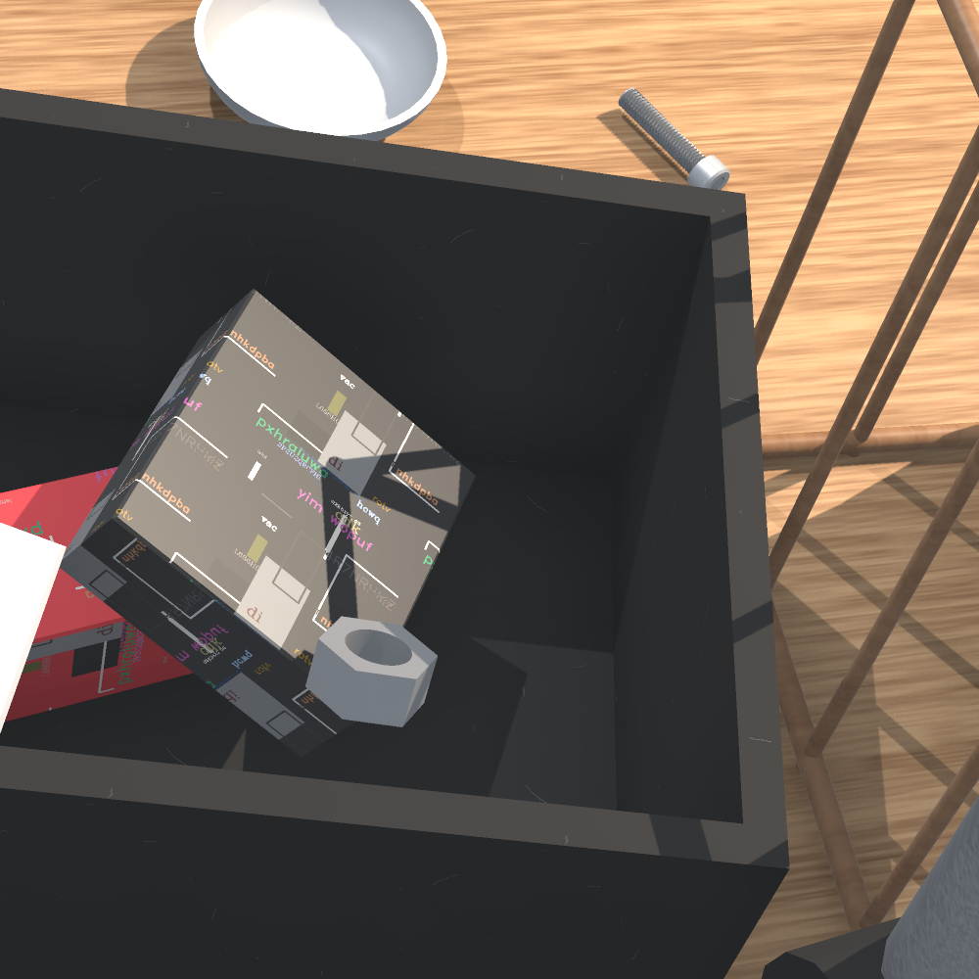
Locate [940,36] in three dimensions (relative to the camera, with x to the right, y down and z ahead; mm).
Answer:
(161, -161, 909)

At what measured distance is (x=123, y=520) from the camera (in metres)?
0.60

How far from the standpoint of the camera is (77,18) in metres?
0.83

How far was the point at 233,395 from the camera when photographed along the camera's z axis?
2.105 ft

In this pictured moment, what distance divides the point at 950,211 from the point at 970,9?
0.156ft

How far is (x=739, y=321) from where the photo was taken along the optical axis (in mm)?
646

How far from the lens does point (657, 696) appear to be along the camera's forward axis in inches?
25.93

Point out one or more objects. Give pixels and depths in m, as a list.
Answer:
- bolt (675, 143): 0.839 m
- bowl (322, 63): 0.837 m

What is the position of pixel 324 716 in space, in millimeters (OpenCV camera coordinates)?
(-40, 56, 625)

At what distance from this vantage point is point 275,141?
2.140 feet

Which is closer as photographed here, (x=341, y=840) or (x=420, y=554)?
(x=341, y=840)

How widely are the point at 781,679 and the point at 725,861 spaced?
6.85 inches

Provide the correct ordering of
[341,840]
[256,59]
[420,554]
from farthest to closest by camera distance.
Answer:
[256,59], [420,554], [341,840]

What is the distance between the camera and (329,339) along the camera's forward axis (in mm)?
708

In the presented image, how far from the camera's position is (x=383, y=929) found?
57.9cm

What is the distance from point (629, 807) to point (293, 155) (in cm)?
19.2

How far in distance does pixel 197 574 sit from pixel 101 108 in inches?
5.00

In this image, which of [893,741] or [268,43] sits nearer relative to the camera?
[893,741]
